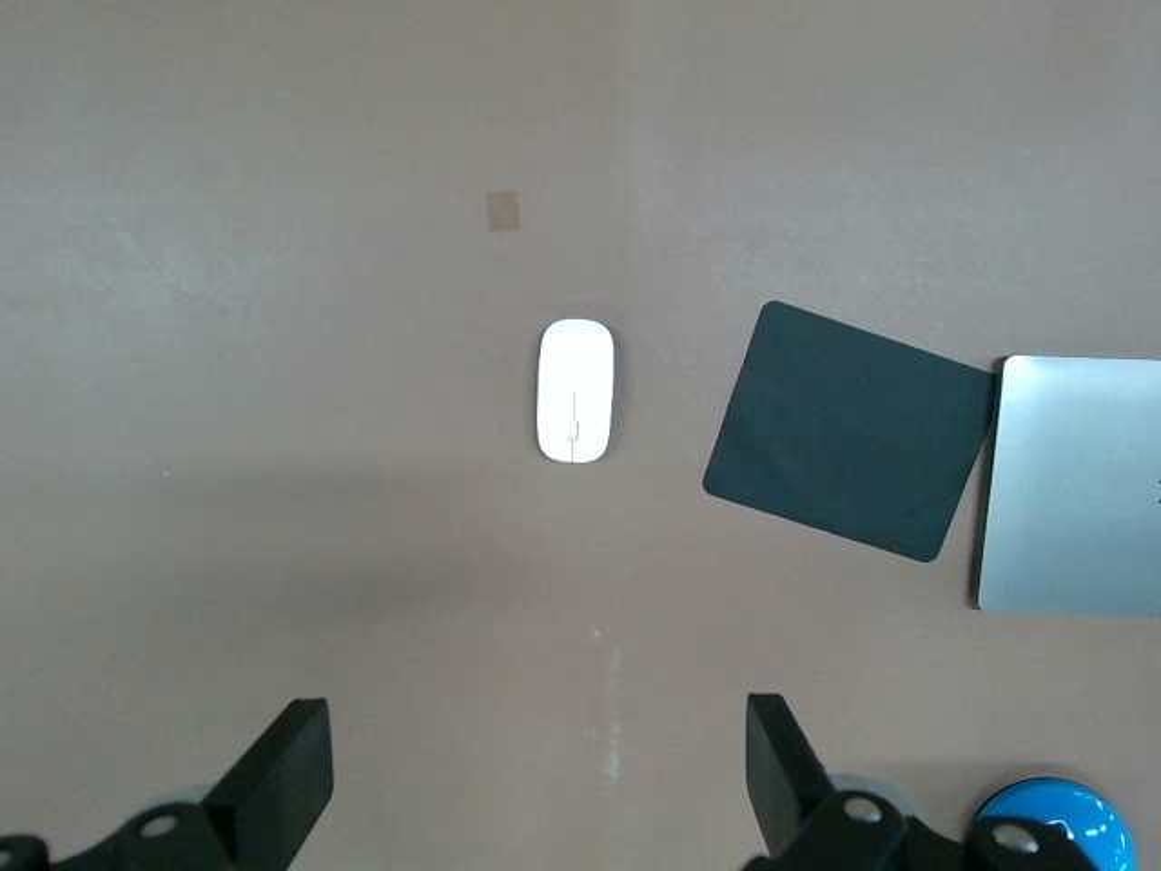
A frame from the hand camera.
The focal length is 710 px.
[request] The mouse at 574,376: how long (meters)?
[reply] 0.112
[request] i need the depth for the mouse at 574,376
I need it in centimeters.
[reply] 54.6
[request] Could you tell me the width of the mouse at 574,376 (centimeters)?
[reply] 5.8
